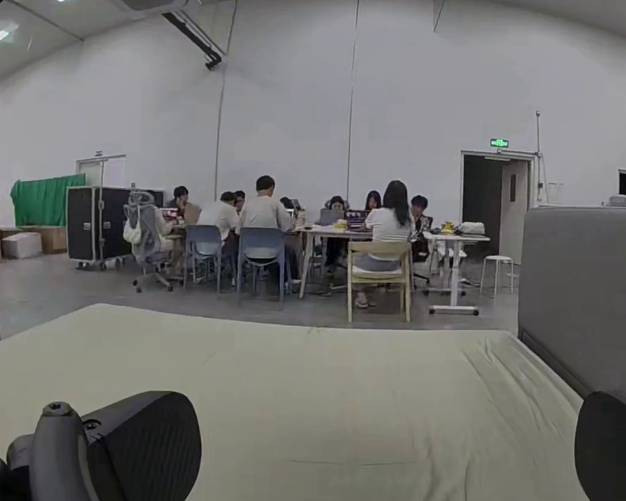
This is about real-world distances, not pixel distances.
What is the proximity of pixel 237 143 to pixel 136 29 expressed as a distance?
4305 millimetres

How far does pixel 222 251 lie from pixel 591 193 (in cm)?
681.2

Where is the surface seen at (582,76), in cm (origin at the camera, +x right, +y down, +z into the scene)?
(545.1, -371.8, 482.3)

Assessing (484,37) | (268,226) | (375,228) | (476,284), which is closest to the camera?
(375,228)

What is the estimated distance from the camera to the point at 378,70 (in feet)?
18.548

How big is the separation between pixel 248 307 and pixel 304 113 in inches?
160.56

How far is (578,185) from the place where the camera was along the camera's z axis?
5.174 m

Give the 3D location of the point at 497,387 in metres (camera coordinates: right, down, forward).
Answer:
(0.489, 0.389, 0.783)

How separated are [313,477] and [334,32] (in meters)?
6.953

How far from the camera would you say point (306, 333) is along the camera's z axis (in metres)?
1.317

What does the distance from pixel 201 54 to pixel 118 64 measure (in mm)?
2391

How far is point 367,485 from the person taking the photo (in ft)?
1.664

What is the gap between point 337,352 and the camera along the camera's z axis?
1.112 meters

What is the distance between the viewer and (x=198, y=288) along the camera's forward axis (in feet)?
13.390

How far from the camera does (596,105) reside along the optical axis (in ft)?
15.921

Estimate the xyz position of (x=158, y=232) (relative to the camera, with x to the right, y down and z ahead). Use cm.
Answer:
(-186.9, -19.3, 386.0)

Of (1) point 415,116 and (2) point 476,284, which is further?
(1) point 415,116

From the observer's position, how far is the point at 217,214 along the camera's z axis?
146.41 inches

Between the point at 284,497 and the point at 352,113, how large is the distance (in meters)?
6.141

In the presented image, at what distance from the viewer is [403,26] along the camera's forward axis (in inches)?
214.60

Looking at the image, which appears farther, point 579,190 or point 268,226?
point 579,190

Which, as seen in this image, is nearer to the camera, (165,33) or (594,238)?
(594,238)

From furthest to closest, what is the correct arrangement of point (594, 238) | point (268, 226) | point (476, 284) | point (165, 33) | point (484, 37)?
point (165, 33), point (484, 37), point (476, 284), point (268, 226), point (594, 238)
